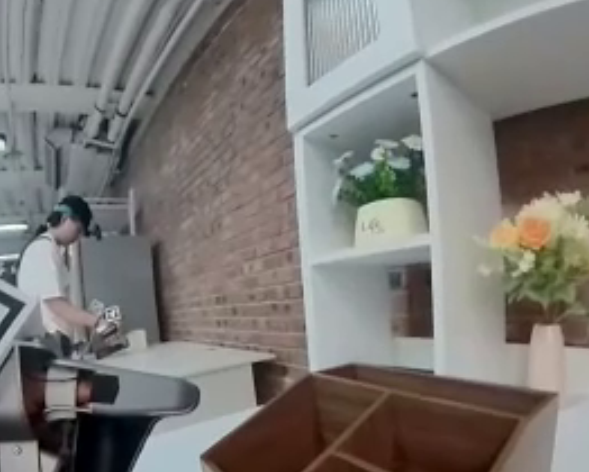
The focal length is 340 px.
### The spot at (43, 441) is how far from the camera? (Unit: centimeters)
Maybe 18.5 centimeters.

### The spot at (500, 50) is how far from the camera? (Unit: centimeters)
Maybe 41.1 centimeters.

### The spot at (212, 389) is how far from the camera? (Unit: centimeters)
Maybe 108.5 centimeters.

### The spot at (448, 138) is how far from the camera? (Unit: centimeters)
Maybe 46.4 centimeters.

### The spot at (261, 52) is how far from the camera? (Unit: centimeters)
Maybe 146.2 centimeters.

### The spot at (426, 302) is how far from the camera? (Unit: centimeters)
Maybe 75.1 centimeters.

